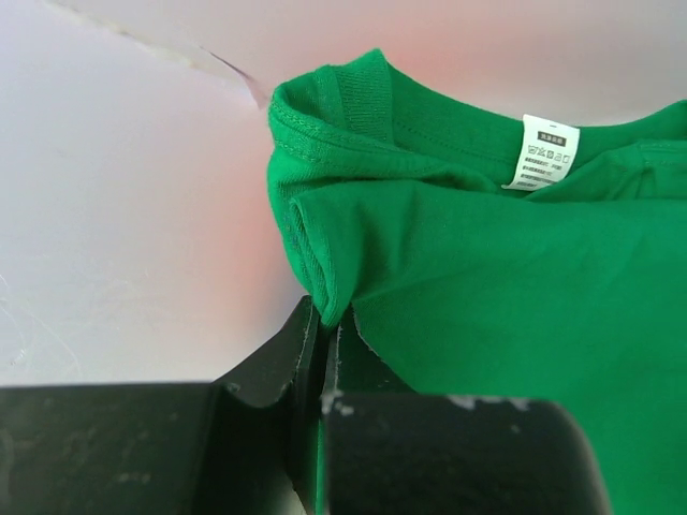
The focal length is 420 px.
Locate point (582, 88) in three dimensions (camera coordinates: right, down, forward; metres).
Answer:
(0.178, -0.129, 0.309)

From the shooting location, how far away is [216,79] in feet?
1.10

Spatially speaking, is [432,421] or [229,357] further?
[229,357]

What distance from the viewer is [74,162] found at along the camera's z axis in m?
0.30

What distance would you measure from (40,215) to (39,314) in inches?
2.85

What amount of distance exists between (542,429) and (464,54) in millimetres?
316

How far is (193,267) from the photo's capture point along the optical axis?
364 mm

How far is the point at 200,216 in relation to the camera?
0.36 meters

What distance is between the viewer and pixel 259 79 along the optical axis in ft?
1.07

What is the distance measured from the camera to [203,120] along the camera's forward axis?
34.5 cm

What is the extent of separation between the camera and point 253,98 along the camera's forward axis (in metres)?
0.35

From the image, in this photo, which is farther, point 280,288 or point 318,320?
point 280,288

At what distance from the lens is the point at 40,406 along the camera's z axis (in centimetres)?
3.3

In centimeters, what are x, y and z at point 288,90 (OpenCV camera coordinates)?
(-1.6, -5.3, 13.0)

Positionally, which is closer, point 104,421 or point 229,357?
point 104,421

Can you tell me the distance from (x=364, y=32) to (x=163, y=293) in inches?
10.08

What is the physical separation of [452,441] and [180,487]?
0.02 meters

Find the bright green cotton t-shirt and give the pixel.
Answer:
(505, 279)
